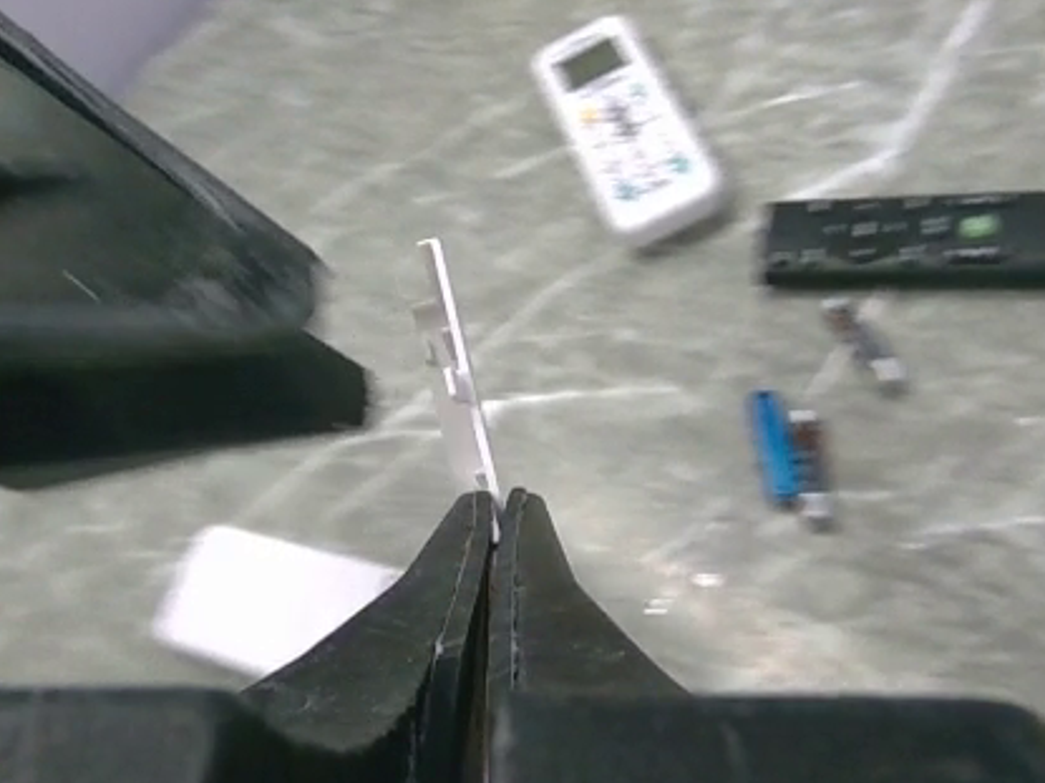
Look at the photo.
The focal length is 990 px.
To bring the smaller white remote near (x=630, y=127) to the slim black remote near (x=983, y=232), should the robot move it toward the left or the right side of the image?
Right
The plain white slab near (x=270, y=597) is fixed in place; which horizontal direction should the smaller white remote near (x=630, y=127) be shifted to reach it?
Left
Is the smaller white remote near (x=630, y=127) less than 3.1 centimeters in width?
No
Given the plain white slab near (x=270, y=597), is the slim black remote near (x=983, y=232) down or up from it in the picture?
Up
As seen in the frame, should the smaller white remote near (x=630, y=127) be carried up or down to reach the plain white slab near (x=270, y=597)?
Down
